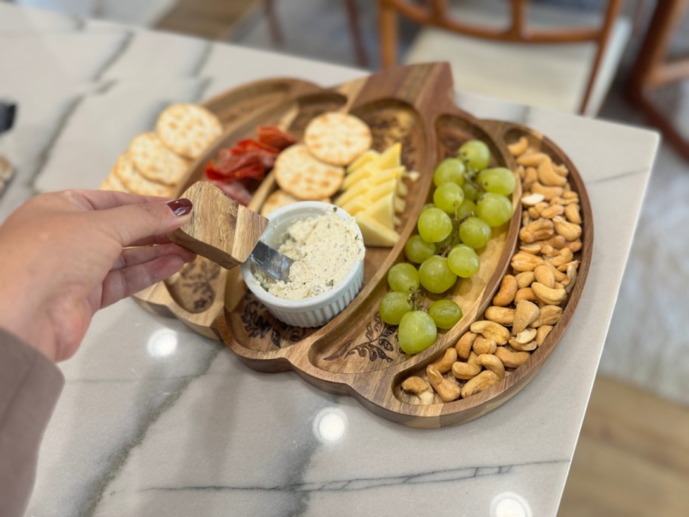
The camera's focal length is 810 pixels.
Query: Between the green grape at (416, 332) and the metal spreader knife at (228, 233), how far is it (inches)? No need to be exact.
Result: about 5 inches
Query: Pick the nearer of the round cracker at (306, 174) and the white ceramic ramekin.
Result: the white ceramic ramekin
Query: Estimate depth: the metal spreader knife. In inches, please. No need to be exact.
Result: about 20 inches
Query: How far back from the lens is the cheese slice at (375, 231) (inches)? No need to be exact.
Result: about 23 inches
